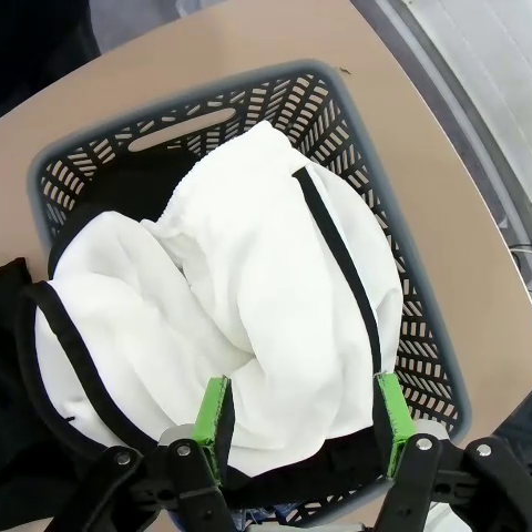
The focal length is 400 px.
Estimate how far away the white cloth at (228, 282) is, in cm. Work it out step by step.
Physical size ~ 16.2 cm
Edges: (175, 189), (322, 444)
Size in the image = sqrt((322 - 175)**2 + (444 - 189)**2) = 294 px
Distance = focal length * physical size / size in the image = 400 * 16.2 / 294 = 22.0 cm
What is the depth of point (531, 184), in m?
1.39
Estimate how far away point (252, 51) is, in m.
0.38
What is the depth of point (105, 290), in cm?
16.2
